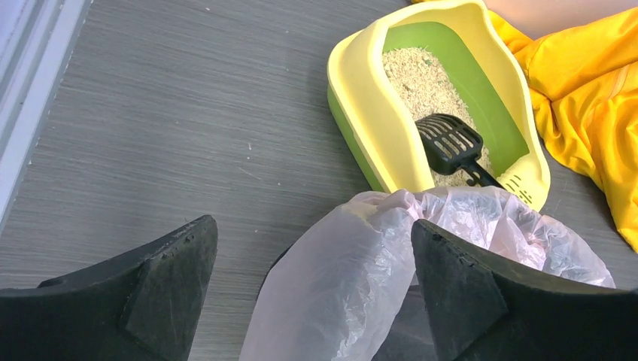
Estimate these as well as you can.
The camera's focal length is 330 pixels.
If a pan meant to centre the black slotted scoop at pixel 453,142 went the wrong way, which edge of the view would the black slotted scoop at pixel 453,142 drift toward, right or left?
Right.
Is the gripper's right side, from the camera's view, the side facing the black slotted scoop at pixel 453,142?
Yes.
